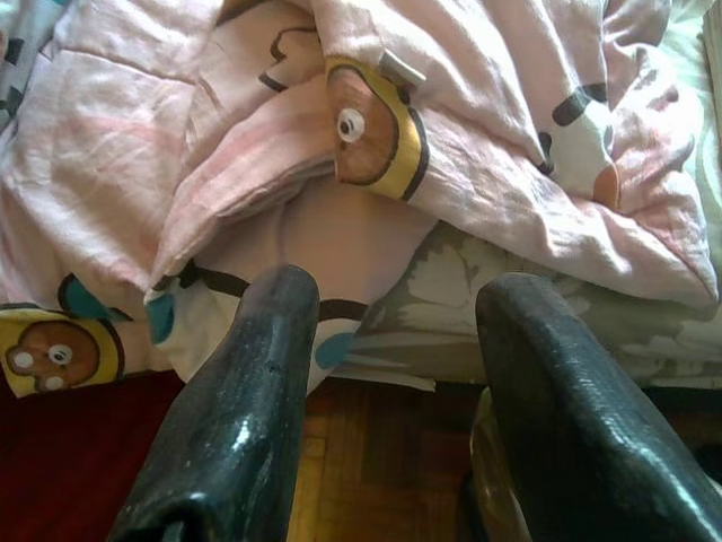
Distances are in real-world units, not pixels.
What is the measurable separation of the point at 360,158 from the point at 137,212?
122 millimetres

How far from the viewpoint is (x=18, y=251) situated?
251mm

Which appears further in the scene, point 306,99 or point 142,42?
point 142,42

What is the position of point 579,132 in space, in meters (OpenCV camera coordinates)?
(0.103, -0.064, 0.215)

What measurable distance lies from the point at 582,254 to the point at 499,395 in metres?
0.148

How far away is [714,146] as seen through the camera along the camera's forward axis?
22.9 centimetres

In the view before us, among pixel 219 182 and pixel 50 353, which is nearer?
pixel 219 182

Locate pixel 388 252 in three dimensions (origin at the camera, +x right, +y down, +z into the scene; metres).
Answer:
(0.013, -0.008, 0.221)

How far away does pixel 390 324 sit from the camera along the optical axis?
0.275 meters

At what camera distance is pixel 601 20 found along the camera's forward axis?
22.0 cm

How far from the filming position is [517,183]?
0.654 ft

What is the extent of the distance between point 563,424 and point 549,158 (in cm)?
18.2

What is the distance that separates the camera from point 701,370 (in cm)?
32.3

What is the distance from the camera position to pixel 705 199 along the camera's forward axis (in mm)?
220

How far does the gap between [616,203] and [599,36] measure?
0.081 m

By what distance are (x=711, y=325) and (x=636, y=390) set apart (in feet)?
0.798

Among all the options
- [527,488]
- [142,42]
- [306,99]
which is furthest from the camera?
[142,42]

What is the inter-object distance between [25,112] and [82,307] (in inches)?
4.41

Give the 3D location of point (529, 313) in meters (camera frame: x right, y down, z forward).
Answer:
(0.029, 0.008, 0.078)

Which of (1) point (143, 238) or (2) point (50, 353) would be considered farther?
(2) point (50, 353)

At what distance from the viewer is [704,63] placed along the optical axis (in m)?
0.243

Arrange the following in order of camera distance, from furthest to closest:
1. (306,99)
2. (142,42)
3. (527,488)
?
(142,42) → (306,99) → (527,488)

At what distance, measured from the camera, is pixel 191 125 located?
0.220m
